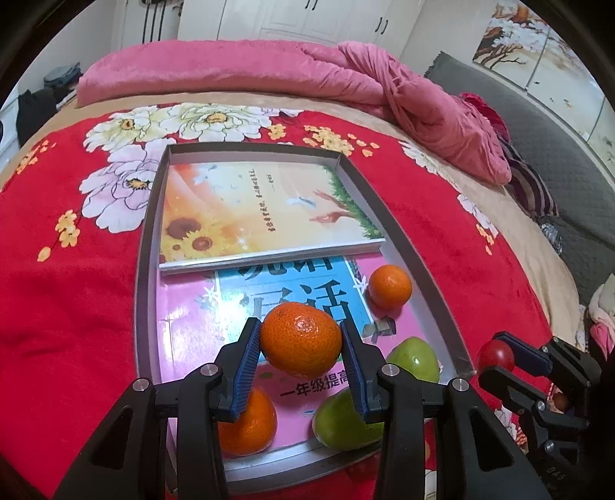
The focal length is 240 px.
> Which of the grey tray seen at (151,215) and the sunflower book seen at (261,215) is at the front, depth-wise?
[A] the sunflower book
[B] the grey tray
B
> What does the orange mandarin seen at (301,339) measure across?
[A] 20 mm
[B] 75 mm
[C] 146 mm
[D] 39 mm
D
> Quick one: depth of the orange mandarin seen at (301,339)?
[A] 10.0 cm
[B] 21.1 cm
A
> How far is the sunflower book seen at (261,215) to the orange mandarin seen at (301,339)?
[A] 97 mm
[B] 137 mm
B
